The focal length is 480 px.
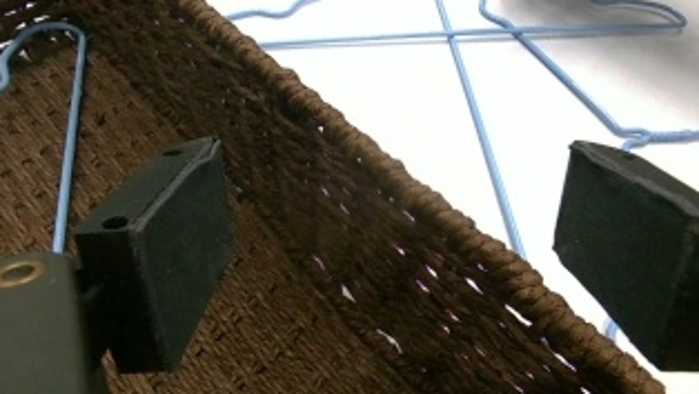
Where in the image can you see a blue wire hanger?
(72,127)

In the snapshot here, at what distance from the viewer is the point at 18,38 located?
31.1 cm

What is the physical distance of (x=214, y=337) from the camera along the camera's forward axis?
0.227m

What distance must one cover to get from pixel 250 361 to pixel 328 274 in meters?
0.054

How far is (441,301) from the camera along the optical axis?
161 mm

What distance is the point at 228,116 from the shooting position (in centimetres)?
22.0

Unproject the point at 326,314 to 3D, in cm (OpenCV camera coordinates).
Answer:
(-1.1, 5.8, 23.6)

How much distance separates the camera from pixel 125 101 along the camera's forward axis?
1.003 feet

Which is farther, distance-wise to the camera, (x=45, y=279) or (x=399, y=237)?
(x=399, y=237)

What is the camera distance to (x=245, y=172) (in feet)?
0.819

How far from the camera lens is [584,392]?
0.417 feet

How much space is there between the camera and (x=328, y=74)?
0.338 meters

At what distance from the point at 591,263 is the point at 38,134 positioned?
301 mm

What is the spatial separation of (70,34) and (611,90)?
15.02 inches

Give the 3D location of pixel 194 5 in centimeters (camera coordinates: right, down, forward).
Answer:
(-5.7, -7.0, 18.2)

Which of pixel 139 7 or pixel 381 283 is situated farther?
pixel 139 7

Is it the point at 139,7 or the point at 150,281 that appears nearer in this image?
the point at 150,281

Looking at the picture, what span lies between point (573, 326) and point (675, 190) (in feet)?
0.162
